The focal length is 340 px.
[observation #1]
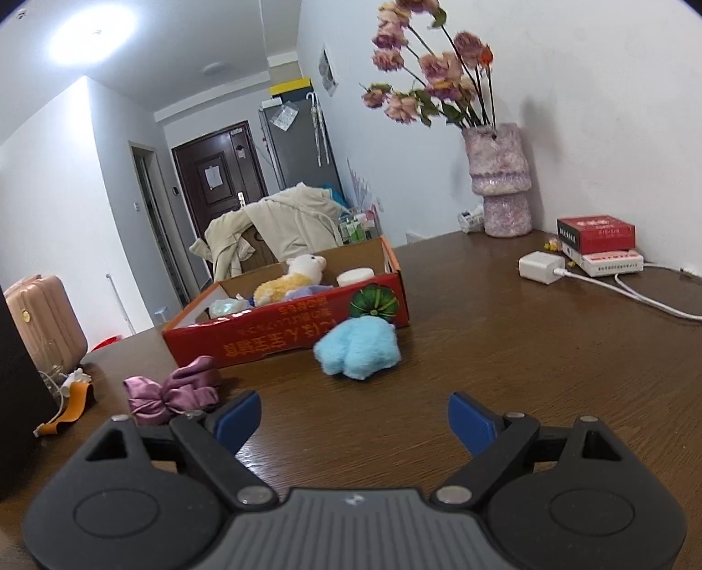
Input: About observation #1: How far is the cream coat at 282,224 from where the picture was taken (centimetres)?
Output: Its depth is about 121.5 cm.
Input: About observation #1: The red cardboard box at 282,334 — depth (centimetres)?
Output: The depth is 40.1 cm.
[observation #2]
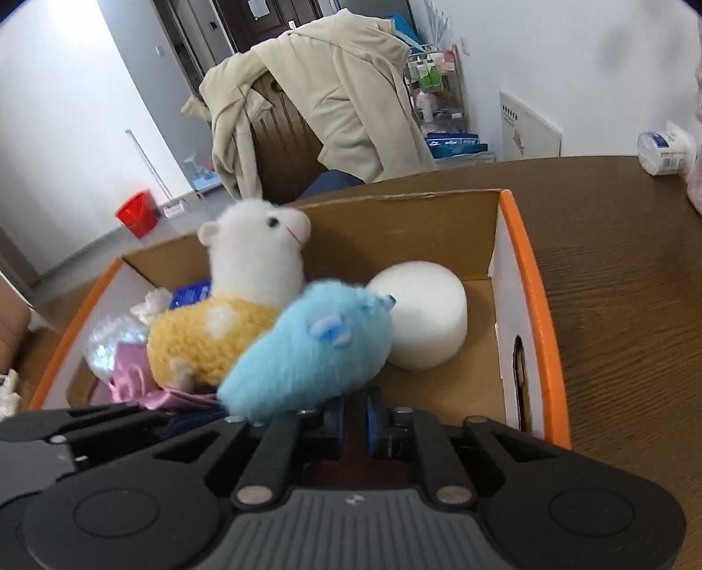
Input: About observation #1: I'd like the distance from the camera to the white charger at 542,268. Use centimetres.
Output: Roughly 40.2 cm from the viewpoint.
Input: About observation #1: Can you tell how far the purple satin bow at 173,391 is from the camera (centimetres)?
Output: The purple satin bow at 173,391 sits about 30.6 cm away.
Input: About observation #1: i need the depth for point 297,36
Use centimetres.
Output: Depth: 274.7 cm.
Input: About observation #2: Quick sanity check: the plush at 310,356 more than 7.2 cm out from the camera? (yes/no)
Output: Yes
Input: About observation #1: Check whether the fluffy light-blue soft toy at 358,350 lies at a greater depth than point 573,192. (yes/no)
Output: No
